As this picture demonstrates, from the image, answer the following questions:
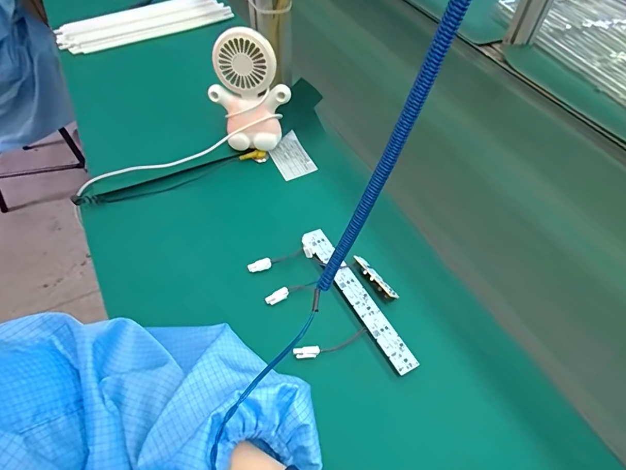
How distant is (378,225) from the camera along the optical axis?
525 millimetres

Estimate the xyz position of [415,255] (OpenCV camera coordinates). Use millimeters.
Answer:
(137, 27, 529)

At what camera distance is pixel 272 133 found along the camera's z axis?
1.840 ft

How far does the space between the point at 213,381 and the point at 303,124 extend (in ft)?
1.314

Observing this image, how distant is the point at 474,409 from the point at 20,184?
5.811 feet

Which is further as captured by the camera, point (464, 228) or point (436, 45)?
point (464, 228)

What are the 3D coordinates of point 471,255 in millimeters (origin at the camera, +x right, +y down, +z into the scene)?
(208, 28, 519)

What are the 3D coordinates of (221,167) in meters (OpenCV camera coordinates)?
(-0.130, -0.096, 0.560)

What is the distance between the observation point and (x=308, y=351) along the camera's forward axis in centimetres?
39.6

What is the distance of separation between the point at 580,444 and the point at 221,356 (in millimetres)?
380

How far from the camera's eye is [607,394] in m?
0.417

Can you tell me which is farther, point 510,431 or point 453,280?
point 453,280

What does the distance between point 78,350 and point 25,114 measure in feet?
4.262

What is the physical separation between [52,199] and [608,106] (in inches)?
73.41

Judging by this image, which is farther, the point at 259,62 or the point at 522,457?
the point at 259,62

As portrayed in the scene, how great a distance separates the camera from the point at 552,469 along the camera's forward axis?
0.413 metres

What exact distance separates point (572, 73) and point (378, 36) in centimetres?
39.4

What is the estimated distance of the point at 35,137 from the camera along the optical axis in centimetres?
133.2

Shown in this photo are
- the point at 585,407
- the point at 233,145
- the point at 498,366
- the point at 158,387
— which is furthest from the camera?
the point at 233,145

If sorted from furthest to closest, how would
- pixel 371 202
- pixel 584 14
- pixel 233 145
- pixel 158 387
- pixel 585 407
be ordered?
pixel 584 14 → pixel 233 145 → pixel 585 407 → pixel 158 387 → pixel 371 202

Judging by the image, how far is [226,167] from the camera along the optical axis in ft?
1.841

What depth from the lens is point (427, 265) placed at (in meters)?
0.527

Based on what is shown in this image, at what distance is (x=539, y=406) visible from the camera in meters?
0.447
